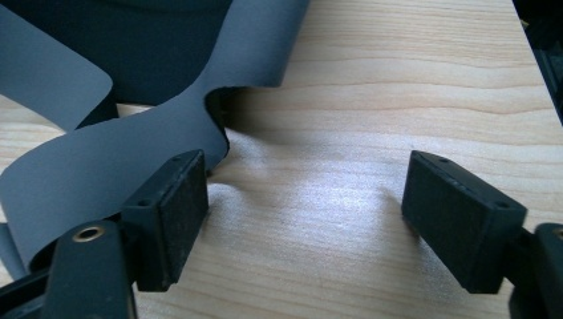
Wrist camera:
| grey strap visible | True |
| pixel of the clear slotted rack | Not found |
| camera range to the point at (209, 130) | 11.3 centimetres |
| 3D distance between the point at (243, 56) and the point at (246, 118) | 5.7 centimetres |
